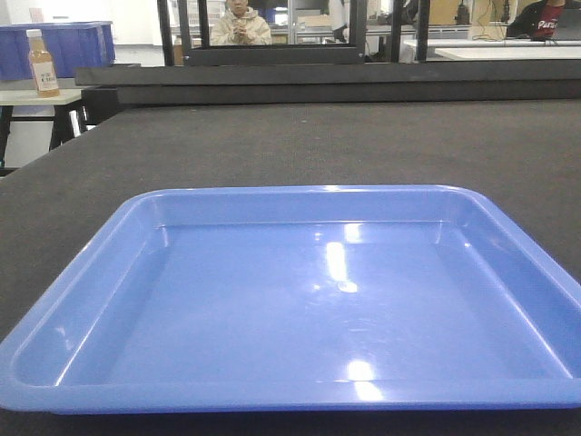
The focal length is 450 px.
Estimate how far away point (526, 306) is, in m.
0.296
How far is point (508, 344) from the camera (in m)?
0.270
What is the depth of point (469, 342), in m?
0.271
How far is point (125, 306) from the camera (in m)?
0.314
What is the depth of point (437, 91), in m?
0.969
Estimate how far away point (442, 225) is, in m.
0.421
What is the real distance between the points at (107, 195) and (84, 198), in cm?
2.5
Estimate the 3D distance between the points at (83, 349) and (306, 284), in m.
0.154
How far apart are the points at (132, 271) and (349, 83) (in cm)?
73.6
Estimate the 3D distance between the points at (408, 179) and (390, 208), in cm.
13.7
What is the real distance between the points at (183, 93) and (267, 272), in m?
0.760
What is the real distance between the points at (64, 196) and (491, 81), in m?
0.854
